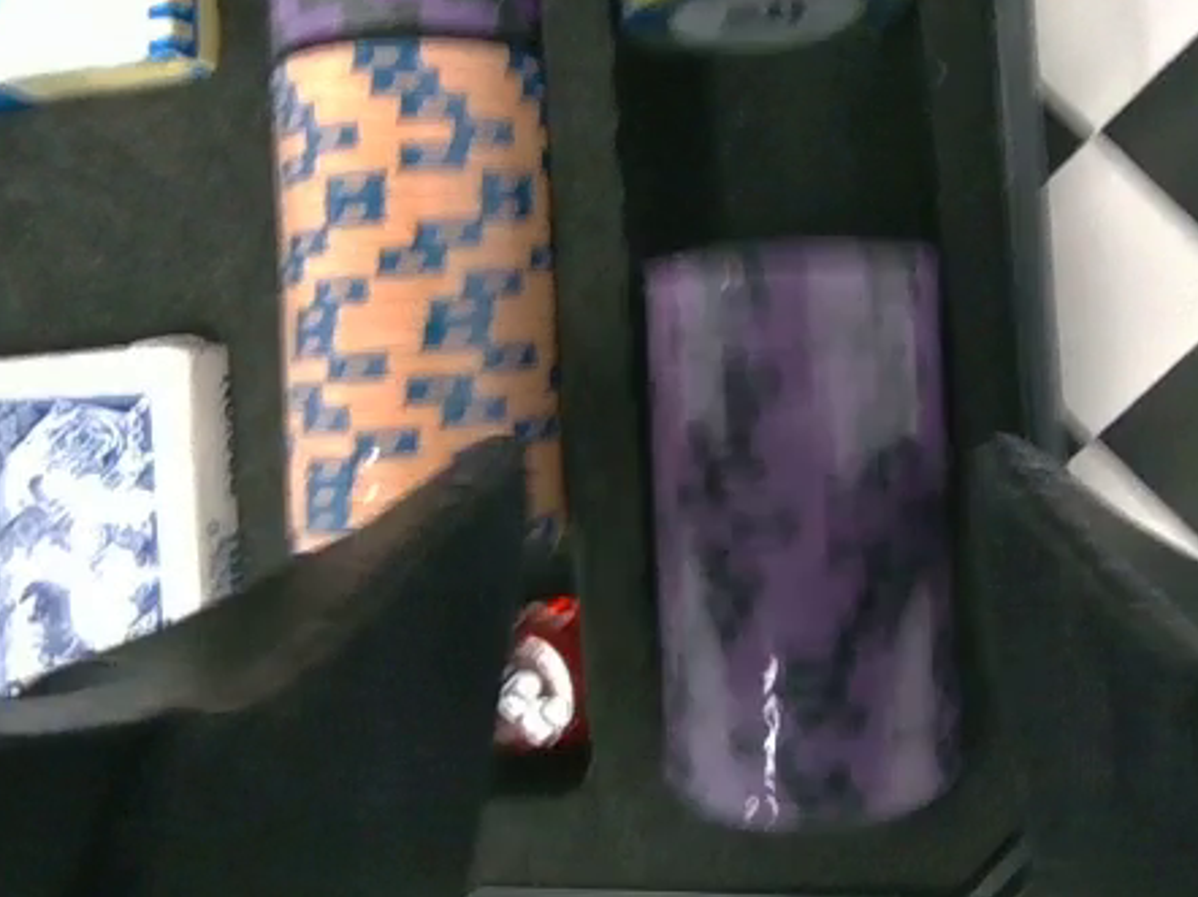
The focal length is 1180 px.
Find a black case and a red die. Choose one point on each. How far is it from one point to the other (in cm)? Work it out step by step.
Black case: at (58, 226), depth: about 18.1 cm
Red die: at (546, 708), depth: about 16.8 cm
Difference in the image plane: about 10.5 cm
Depth difference = 18.1 - 16.8 = 1.3 cm
Straight-line distance = sqrt(difference in the image plane^2 + depth difference^2) = sqrt(10.5^2 + 1.3^2) = 10.6 cm
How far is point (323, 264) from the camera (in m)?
0.15
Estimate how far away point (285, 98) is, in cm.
15.8
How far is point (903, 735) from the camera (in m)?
0.14
